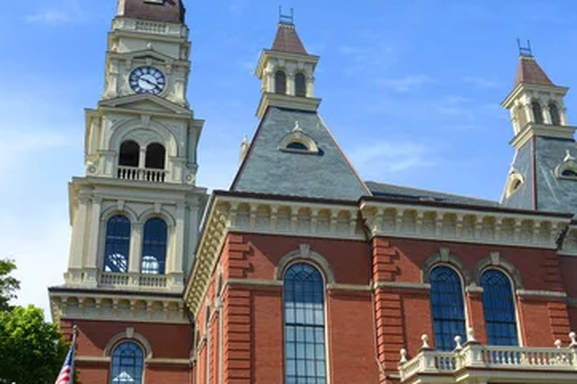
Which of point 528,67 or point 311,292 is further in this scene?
point 528,67

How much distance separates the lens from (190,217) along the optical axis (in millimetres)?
42051

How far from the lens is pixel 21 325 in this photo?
2645 cm

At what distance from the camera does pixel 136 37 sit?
155 ft

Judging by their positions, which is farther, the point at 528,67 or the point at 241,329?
the point at 528,67

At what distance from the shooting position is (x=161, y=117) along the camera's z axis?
44.4 m

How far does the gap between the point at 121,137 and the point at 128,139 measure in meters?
0.36

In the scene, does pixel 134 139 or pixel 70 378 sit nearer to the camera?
pixel 70 378

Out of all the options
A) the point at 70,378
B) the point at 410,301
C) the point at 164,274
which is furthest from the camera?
the point at 164,274

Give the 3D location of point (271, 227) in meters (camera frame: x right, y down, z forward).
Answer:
(-0.59, 1.23, 27.04)

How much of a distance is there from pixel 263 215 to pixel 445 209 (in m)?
6.54

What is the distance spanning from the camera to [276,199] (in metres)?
26.8

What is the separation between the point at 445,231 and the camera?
27939 millimetres

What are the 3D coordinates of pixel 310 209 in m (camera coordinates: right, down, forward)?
(0.76, 0.62, 27.20)

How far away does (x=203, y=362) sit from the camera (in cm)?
3191

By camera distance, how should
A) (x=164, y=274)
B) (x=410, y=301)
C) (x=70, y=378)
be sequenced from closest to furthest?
1. (x=70, y=378)
2. (x=410, y=301)
3. (x=164, y=274)

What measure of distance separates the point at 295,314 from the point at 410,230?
5.18 m

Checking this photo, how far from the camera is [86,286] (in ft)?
125

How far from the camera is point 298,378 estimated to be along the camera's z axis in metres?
25.3

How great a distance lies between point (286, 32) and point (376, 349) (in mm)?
17441

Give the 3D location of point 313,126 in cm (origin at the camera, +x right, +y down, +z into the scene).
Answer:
(104, -274, 3245)

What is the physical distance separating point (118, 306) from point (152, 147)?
38.3 feet

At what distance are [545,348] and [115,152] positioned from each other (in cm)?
2642
